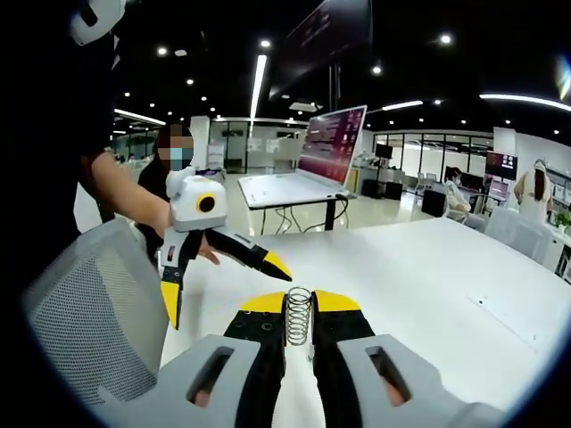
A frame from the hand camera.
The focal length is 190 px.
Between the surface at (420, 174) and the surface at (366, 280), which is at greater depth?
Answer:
the surface at (420, 174)
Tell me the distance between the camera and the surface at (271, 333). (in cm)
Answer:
roughly 6.6 centimeters
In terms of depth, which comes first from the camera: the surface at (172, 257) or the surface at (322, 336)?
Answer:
the surface at (322, 336)
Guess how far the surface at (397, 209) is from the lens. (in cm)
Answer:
roughly 393.4 centimeters
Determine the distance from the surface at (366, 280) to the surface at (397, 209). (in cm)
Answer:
roughly 422.3 centimeters
